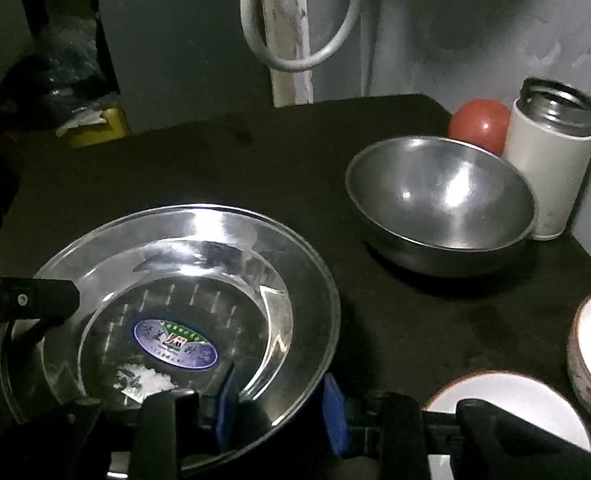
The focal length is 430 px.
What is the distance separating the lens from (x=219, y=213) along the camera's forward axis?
21.6 centimetres

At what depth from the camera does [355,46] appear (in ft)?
2.21

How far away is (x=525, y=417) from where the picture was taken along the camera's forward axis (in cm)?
16.3

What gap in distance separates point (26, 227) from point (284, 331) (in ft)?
0.99

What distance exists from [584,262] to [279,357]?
0.25m

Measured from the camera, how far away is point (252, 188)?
361 millimetres

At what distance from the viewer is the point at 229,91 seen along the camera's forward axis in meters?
1.07

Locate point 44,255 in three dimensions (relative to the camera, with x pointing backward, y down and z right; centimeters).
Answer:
(-31.5, 1.0, -20.7)

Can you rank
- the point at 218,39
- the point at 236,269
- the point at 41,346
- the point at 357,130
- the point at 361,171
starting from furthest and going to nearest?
the point at 218,39 → the point at 357,130 → the point at 361,171 → the point at 236,269 → the point at 41,346

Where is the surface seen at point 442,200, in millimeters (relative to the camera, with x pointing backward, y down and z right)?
(-298, -29, 105)

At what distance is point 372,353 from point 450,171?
147mm

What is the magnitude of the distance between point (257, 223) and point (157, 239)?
5.3 centimetres

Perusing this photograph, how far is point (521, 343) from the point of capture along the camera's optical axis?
23.0 centimetres

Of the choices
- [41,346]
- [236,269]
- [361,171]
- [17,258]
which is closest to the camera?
[41,346]

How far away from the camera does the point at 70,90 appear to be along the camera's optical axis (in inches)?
53.66

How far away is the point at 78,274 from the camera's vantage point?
193 mm

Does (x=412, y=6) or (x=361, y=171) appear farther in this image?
(x=412, y=6)

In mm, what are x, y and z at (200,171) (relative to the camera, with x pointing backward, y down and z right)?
(-387, -63, -86)

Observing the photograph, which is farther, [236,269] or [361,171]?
[361,171]

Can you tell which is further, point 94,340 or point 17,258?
point 17,258

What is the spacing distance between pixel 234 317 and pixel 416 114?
0.35m

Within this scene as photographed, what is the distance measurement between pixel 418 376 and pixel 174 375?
0.13 m

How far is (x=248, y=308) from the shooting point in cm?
19.4
